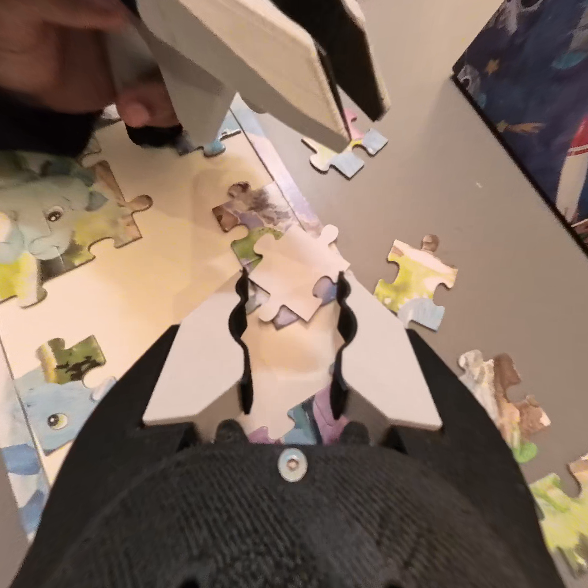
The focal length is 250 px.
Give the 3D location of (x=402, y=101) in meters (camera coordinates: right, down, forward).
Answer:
(0.085, -0.150, 0.192)

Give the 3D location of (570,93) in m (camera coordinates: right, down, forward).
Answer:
(0.171, -0.124, 0.152)

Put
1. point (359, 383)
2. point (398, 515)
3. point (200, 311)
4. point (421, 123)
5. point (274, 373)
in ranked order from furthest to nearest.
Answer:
point (421, 123), point (274, 373), point (200, 311), point (359, 383), point (398, 515)

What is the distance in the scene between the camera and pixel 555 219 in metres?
0.175

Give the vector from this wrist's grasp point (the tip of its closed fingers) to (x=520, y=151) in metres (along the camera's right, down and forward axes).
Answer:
(0.164, -0.089, 0.027)

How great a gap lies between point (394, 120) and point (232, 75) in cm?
16.8

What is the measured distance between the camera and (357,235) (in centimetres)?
16.6

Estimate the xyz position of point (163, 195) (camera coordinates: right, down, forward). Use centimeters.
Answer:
(-8.7, -6.6, 16.5)

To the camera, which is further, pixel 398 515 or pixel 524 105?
pixel 524 105

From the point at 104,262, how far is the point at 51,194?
60 millimetres

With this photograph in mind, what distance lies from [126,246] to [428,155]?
0.721ft

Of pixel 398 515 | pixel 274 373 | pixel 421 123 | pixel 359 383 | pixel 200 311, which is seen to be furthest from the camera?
pixel 421 123

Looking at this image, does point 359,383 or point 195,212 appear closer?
point 359,383

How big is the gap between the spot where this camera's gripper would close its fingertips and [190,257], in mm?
66

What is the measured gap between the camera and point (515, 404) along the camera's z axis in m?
0.147

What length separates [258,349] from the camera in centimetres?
14.7

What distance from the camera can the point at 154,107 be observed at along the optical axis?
0.399ft

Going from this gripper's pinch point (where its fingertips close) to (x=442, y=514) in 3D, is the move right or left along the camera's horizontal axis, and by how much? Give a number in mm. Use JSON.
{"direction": "right", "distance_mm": 26}

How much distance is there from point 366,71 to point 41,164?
212 mm

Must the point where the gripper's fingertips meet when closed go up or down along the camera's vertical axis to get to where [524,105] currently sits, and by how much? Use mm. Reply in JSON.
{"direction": "up", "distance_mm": 115}

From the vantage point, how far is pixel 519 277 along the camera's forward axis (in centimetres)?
16.5

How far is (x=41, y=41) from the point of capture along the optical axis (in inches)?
4.13

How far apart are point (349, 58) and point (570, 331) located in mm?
204

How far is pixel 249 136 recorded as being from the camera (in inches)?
7.00

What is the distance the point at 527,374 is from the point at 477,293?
0.056m

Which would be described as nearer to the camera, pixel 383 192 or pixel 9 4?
pixel 9 4

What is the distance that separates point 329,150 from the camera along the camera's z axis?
177 mm
